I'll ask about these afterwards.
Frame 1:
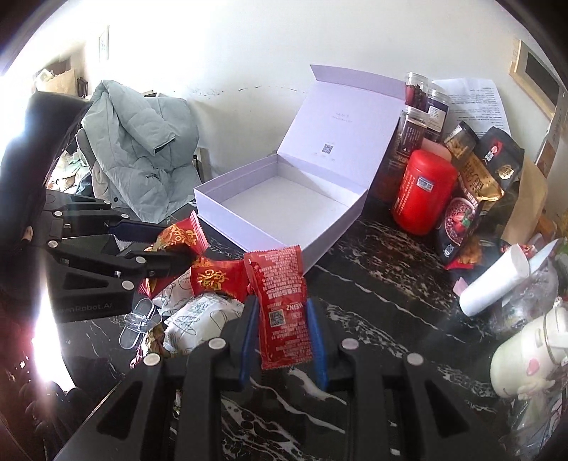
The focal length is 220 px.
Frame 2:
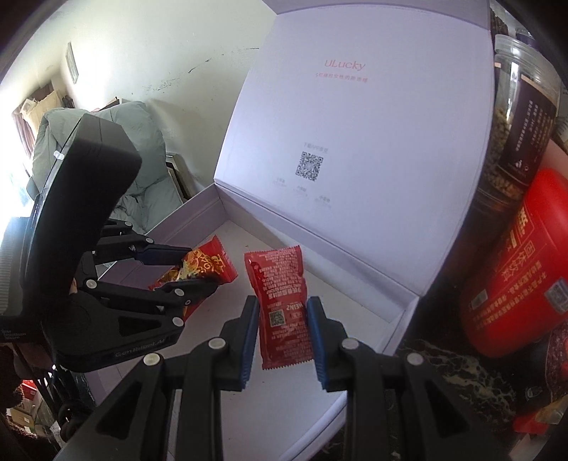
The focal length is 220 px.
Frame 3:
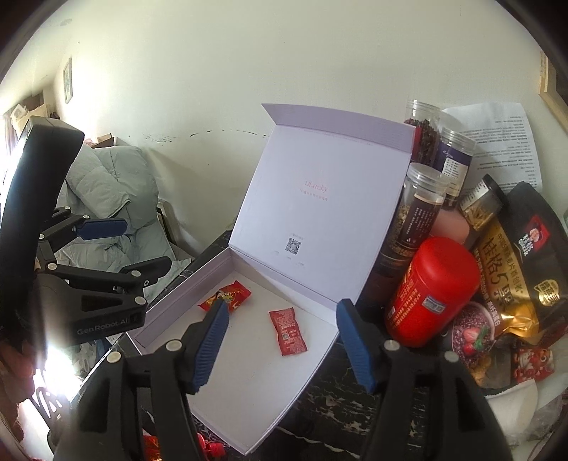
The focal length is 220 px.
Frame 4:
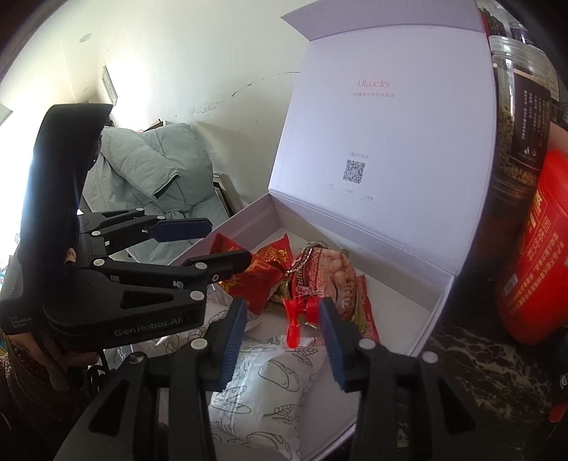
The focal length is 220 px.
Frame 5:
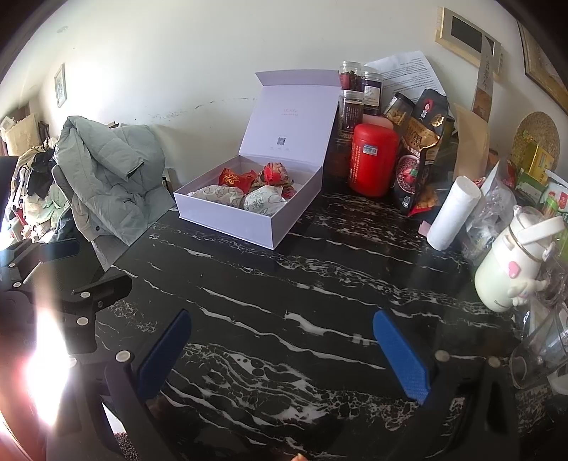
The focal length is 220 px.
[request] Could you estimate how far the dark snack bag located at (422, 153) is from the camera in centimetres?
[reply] 32.5 cm
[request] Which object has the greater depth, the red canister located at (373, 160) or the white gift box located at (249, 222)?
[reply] The red canister
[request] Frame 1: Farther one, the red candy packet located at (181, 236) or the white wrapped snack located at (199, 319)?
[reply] The white wrapped snack
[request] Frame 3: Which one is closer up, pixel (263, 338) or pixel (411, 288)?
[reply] Pixel (411, 288)
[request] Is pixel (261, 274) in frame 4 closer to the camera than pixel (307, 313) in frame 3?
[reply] Yes
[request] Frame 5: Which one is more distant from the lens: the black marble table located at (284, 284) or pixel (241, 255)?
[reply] Pixel (241, 255)
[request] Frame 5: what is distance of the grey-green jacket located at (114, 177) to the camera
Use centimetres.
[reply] 64.7 cm
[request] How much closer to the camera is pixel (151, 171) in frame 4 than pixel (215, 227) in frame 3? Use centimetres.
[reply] 15.7 cm
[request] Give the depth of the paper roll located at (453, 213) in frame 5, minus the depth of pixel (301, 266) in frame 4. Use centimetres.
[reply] 10.1 cm
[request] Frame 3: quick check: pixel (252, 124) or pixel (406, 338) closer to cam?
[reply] Pixel (406, 338)
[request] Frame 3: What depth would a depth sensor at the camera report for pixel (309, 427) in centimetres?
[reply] 20.1 cm
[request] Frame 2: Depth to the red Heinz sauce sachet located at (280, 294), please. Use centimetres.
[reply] 12.1 cm
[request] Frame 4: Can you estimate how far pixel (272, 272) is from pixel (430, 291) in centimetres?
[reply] 14.5 cm
